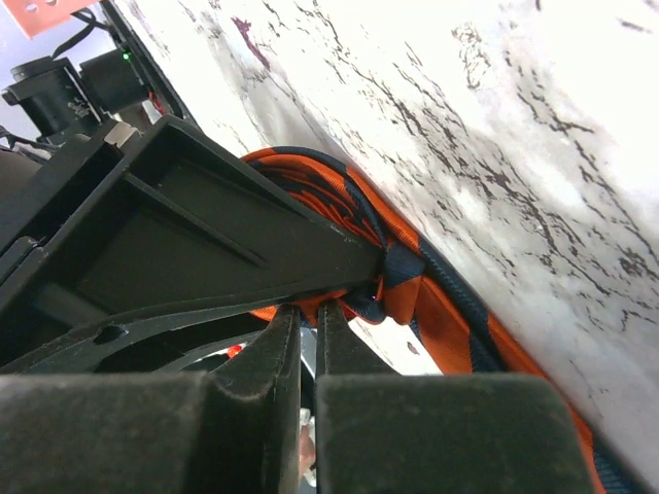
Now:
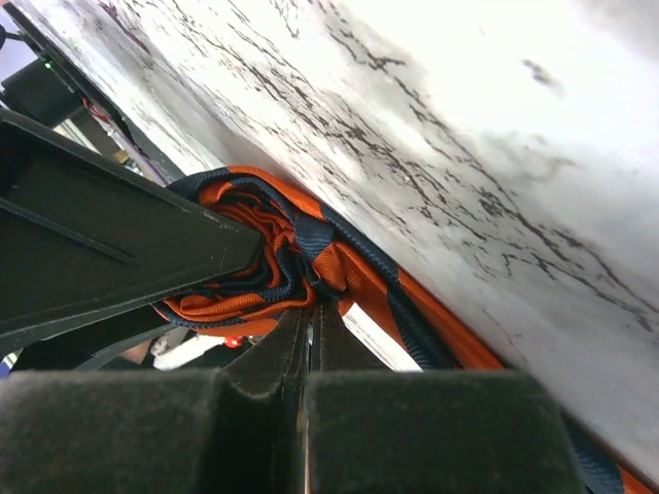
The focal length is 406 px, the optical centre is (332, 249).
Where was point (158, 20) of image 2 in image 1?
[302, 43]
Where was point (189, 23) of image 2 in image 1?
[343, 53]
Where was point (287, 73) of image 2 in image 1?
[442, 115]
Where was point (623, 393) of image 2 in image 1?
out of view
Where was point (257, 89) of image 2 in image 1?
[394, 121]
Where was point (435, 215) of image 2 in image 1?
[556, 264]
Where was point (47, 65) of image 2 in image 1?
[125, 56]
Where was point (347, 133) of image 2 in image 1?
[487, 177]
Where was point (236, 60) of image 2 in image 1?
[382, 93]
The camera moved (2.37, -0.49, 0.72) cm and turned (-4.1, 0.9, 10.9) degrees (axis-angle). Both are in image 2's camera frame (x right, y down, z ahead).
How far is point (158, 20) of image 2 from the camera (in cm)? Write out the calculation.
Same point in image 1: (302, 43)
Lens distortion: small
Without the rotation = (302, 43) rotated by (4.1, -0.9, -10.9) degrees = (251, 15)
Shift in x = 251 - 158 = 93 px
Pixels from centre = 251 - 332 = -81 px
Depth = (focal length * move right - pixels from centre * move ahead) / shift = (406 * 2.37 - (-81) * 0.72) / 93 = (962.22 - (-58.32)) / 93 = 1020.54 / 93 = 11.0 cm
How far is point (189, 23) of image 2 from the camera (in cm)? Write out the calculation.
Same point in image 1: (343, 53)
Lens distortion: small
Without the rotation = (343, 53) rotated by (4.1, -0.9, -10.9) degrees = (295, 18)
Shift in x = 295 - 189 = 106 px
Pixels from centre = 295 - 332 = -37 px
Depth = (focal length * move right - pixels from centre * move ahead) / shift = (406 * 2.37 - (-37) * 0.72) / 106 = (962.22 - (-26.64)) / 106 = 988.86 / 106 = 9.3 cm
